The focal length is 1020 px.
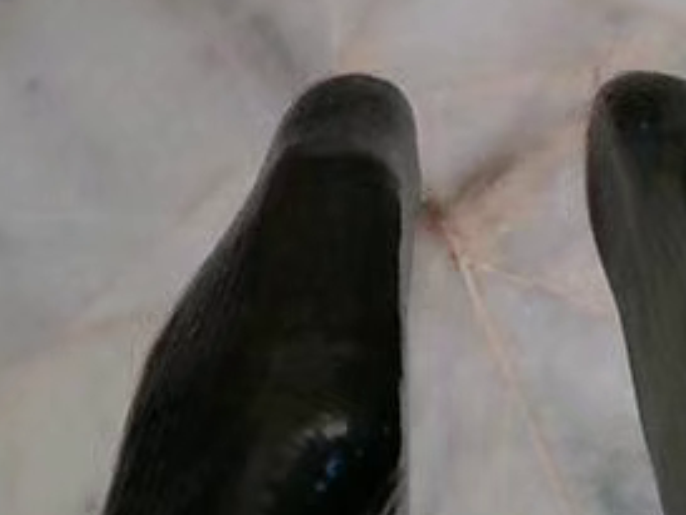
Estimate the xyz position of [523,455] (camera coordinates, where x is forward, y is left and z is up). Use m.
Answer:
(0.715, -0.124, -0.134)

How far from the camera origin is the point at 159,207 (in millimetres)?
834

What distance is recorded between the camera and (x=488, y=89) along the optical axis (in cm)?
80.3

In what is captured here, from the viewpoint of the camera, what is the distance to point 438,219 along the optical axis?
30.74 inches

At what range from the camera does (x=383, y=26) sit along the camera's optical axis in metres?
0.837

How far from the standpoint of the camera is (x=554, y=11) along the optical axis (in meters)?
0.811

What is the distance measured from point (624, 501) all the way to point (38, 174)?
20.94 inches

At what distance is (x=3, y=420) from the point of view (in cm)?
81.9

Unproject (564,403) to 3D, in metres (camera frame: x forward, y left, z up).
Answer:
(0.719, -0.154, -0.099)

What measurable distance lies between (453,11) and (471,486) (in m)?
0.377

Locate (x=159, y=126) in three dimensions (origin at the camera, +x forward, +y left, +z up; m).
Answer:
(0.854, 0.155, 0.112)

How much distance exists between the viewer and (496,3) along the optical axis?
2.700 feet

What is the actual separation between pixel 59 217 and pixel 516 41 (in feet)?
1.328

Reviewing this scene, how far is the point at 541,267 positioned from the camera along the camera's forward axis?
75.1cm

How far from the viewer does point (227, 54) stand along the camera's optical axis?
0.860 m
